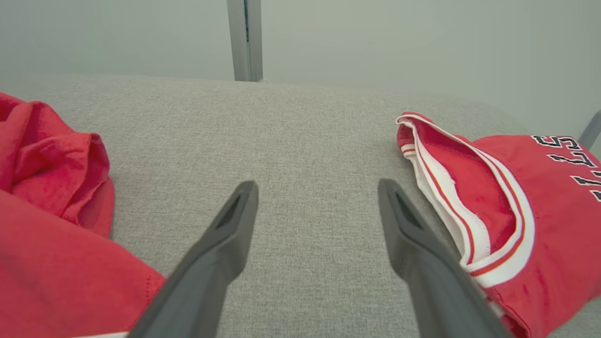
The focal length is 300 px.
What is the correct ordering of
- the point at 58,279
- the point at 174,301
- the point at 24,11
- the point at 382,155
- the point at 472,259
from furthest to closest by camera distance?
the point at 24,11 > the point at 382,155 > the point at 472,259 > the point at 58,279 > the point at 174,301

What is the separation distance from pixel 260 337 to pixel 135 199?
0.464 ft

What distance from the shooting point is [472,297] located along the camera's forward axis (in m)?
0.064

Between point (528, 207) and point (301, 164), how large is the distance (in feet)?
0.602

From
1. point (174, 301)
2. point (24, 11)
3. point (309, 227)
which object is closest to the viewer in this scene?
point (174, 301)

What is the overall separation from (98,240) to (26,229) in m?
0.036

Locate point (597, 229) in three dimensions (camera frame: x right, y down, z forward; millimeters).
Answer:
(219, 45, 213)

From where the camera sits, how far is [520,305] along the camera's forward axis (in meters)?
0.169

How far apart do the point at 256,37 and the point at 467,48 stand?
1.698 ft

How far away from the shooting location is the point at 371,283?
19.5cm

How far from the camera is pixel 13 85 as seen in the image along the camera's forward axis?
398 millimetres

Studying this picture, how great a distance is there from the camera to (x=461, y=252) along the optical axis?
0.674 ft

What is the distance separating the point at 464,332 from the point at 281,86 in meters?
0.411

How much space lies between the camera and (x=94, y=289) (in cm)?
14.9

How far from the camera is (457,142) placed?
0.895 feet

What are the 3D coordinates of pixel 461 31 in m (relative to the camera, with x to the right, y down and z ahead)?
(0.382, -0.328, 0.703)

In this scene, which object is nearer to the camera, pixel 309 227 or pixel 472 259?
pixel 472 259

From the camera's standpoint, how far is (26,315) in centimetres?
14.1

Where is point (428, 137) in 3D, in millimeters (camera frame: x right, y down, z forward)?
(120, -30, 284)

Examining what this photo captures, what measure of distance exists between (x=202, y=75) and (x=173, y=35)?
0.362ft

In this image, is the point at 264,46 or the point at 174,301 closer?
the point at 174,301

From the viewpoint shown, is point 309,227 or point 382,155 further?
point 382,155

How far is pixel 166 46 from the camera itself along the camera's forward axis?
0.735 m
